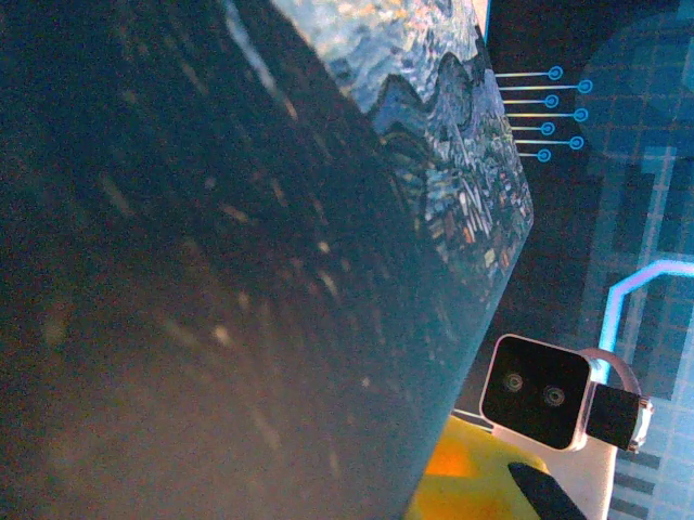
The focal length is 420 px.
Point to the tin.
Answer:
(271, 272)

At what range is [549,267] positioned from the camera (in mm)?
620

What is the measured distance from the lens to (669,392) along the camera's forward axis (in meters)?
0.575

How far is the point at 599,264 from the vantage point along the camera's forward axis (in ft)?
1.933

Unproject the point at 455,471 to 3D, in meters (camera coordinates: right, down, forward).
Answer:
(0.016, 0.031, 0.061)

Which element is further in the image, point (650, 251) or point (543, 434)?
point (650, 251)

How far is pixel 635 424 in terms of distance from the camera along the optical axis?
16.9 cm

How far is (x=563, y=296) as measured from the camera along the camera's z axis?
61.7 centimetres

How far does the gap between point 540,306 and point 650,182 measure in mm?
219

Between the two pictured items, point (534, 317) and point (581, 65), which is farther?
point (534, 317)

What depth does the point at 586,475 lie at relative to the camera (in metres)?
0.173

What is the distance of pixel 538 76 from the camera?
587 mm

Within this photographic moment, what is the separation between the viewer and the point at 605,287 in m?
0.590

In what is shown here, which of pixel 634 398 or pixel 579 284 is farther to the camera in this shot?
pixel 579 284

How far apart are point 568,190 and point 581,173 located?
27mm

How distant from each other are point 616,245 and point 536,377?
1.614 ft

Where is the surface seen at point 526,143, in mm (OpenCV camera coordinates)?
(260, -168, 608)

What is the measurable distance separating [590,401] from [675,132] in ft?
1.705
